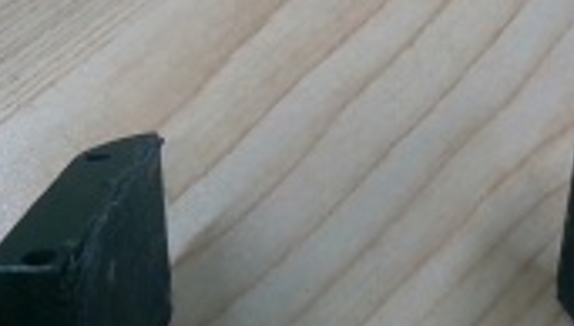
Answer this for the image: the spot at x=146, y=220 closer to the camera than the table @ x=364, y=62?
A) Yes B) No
A

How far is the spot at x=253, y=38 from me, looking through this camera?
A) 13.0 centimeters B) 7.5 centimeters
A

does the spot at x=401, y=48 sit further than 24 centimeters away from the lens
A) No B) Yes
A

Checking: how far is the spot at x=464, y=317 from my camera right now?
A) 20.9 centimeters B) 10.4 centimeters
B

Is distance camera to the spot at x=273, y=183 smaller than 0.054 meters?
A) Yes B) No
B

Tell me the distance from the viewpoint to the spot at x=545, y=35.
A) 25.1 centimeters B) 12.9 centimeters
B

